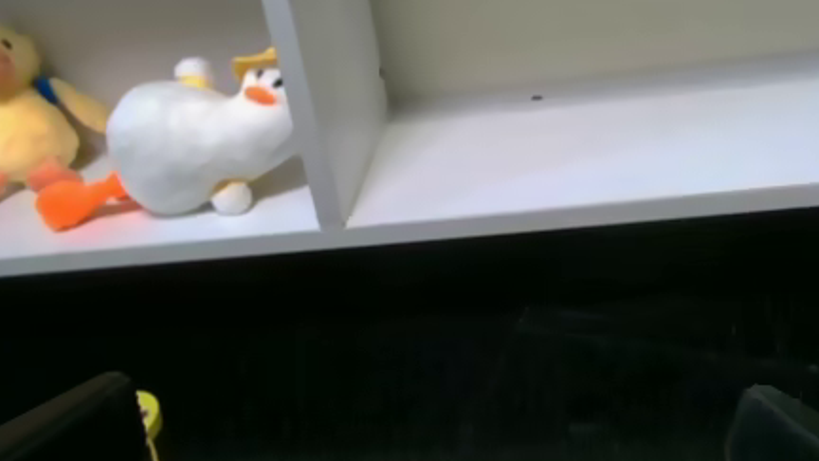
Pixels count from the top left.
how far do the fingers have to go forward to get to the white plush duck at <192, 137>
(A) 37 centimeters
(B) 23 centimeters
B
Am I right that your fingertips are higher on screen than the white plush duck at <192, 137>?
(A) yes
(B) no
B
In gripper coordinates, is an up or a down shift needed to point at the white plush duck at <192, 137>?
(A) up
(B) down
B
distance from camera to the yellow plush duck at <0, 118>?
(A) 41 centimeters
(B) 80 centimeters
A
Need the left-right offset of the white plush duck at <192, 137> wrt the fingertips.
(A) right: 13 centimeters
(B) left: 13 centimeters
B
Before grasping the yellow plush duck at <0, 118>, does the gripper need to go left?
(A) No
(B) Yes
B
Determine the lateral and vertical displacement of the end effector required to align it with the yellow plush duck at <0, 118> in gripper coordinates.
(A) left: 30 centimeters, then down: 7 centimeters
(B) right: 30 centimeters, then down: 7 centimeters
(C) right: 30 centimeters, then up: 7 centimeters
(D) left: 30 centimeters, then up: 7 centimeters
A
